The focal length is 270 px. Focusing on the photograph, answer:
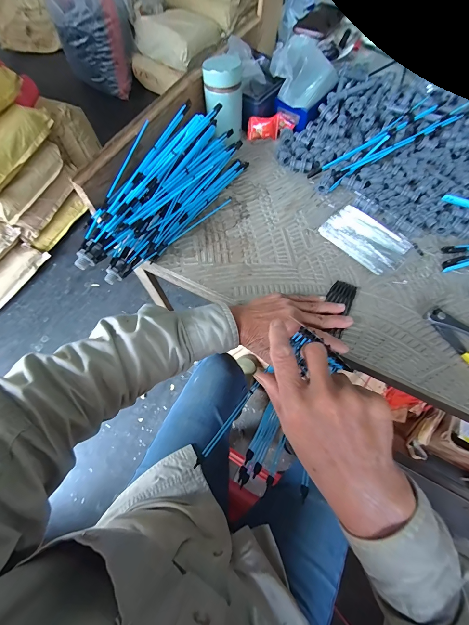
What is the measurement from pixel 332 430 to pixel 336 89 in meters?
0.602

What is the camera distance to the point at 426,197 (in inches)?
17.17

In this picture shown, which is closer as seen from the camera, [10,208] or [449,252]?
[449,252]

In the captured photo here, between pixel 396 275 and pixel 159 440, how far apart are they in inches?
18.89

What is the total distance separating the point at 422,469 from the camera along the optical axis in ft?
3.108

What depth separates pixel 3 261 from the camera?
1136 millimetres

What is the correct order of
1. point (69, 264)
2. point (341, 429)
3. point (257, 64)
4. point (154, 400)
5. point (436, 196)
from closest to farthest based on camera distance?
1. point (341, 429)
2. point (436, 196)
3. point (257, 64)
4. point (154, 400)
5. point (69, 264)

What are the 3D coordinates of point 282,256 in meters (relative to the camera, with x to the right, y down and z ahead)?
(0.074, -0.085, 0.417)

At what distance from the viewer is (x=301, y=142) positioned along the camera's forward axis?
50.3 cm

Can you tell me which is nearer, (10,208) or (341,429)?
(341,429)

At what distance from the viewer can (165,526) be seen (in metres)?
0.359

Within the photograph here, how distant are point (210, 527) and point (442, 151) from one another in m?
0.706

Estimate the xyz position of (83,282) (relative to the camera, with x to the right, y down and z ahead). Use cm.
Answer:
(-71.0, -14.1, 127.4)

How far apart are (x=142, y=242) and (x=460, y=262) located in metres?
0.457

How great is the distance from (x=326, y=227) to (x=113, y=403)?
38.7 centimetres

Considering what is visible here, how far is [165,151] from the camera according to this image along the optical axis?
39.5cm

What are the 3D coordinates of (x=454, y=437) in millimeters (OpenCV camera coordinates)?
(637, 362, 786)

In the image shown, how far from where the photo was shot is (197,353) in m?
0.314

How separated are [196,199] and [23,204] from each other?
109.1 centimetres

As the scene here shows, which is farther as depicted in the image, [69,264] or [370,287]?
[69,264]

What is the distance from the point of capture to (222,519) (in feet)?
1.259

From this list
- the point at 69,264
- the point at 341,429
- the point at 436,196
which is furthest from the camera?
the point at 69,264

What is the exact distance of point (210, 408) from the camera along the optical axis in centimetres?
51.0
